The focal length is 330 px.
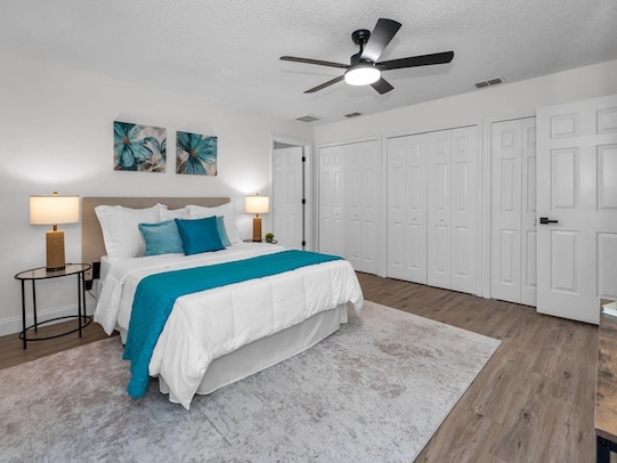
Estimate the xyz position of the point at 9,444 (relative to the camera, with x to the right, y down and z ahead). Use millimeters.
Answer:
(-1496, 1066, 1669)

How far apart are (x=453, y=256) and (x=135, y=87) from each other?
4.37 meters

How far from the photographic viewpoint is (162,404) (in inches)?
78.2

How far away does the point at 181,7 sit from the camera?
7.44 feet

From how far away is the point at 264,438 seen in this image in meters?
1.70

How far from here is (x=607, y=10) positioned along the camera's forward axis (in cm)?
228

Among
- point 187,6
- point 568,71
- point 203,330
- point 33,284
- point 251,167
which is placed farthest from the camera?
point 251,167

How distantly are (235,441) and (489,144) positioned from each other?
13.0 ft

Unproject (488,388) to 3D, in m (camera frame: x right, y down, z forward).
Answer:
(1.18, 1.02, 2.12)

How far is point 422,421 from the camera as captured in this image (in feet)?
5.95

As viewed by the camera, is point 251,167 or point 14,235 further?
point 251,167

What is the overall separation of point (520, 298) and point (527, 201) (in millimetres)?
1115

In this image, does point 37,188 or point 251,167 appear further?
point 251,167

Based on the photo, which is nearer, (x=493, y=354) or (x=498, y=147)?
(x=493, y=354)

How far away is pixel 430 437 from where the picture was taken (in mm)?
1702

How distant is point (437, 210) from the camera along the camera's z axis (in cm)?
439

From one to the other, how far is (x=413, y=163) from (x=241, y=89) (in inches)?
98.8

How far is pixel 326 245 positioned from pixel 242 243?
6.93 ft

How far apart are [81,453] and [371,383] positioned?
162 cm

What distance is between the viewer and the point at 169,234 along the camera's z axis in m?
3.28

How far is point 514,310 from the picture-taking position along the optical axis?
11.6ft

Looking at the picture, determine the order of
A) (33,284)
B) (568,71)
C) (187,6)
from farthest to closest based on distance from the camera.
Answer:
1. (568,71)
2. (33,284)
3. (187,6)

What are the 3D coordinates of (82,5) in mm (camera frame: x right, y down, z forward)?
(-1543, -1550, 2238)
